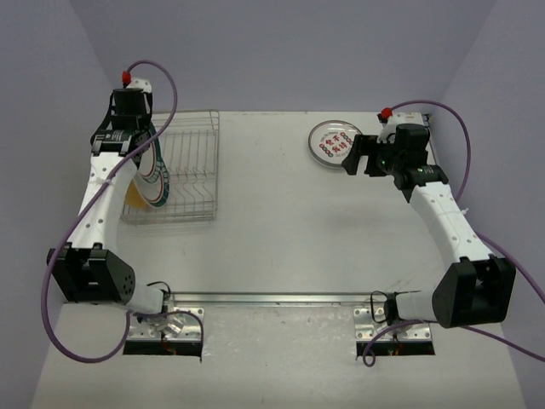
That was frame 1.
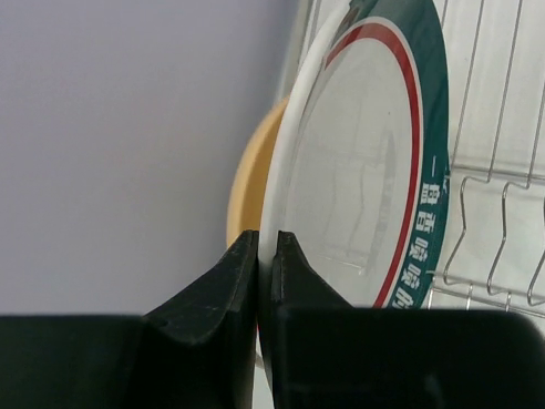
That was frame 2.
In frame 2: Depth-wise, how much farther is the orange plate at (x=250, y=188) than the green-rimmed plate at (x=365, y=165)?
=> 5.6 cm.
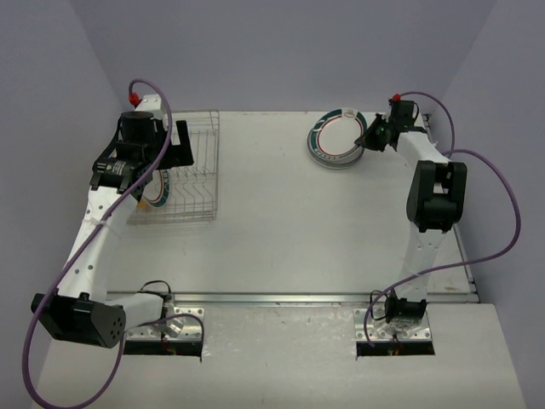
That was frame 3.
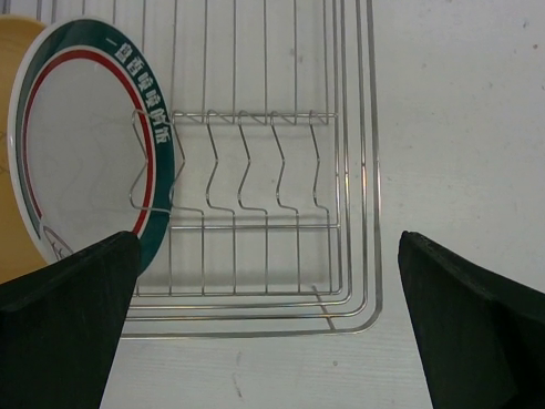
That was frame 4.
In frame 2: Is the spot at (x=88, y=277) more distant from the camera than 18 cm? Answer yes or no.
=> Yes.
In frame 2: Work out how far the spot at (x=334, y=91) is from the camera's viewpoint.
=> 17.5 cm.
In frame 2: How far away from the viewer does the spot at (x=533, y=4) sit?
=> 36.8 cm.
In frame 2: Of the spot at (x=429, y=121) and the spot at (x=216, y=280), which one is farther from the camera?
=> The spot at (x=429, y=121).
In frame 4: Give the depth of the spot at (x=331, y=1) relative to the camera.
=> 45.2 cm.
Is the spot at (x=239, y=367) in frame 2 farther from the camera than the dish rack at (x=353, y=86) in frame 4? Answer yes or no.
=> No.
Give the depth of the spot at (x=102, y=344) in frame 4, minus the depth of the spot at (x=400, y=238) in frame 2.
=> -12.1 cm.
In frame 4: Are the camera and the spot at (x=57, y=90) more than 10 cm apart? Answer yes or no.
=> Yes.
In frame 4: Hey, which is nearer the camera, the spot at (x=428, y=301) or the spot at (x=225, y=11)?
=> The spot at (x=428, y=301).
